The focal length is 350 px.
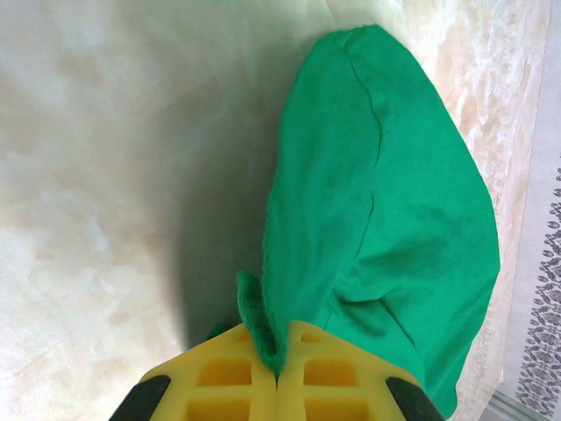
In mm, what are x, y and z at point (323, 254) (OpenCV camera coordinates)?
(31, 26, 217)

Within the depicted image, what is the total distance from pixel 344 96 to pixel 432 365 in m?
0.342

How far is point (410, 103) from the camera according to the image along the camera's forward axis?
9.44 inches

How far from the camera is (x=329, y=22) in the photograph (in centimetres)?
18.6

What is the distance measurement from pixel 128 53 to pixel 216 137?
0.049 metres

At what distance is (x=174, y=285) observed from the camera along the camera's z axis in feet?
0.543

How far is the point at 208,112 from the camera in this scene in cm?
15.4

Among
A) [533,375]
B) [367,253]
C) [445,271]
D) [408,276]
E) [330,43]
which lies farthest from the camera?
[533,375]

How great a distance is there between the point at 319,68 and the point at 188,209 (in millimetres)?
103

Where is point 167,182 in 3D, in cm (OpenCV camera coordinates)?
(-4.6, -1.3, 15.0)

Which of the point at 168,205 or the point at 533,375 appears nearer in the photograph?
the point at 168,205

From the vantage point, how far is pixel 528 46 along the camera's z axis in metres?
0.381

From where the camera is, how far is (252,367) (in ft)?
0.234

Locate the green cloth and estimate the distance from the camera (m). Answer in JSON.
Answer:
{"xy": [386, 202], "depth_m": 0.253}

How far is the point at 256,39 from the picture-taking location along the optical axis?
16.0 cm

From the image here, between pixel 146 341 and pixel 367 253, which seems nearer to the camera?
pixel 146 341

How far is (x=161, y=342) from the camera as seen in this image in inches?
6.65

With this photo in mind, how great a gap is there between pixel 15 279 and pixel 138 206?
0.164ft
